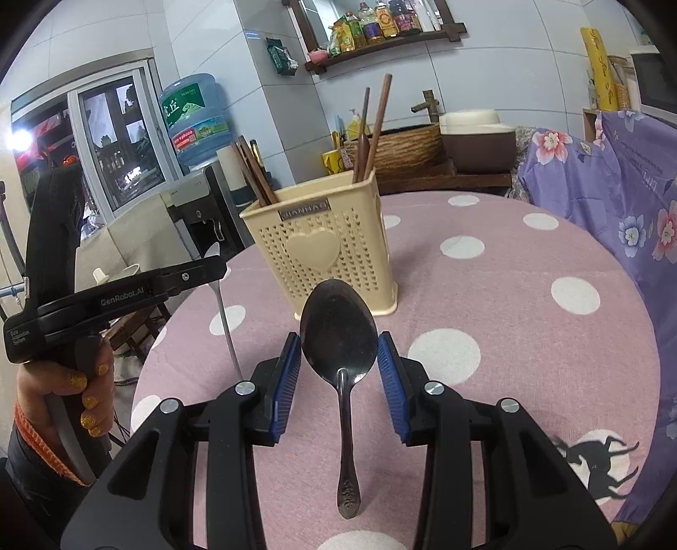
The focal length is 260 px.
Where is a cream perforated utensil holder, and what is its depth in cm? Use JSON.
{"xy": [325, 229], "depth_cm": 24.6}
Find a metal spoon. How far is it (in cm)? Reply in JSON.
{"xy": [339, 342], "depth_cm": 12.5}
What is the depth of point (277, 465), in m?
0.172
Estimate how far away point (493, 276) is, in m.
0.290
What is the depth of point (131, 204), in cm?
85.8
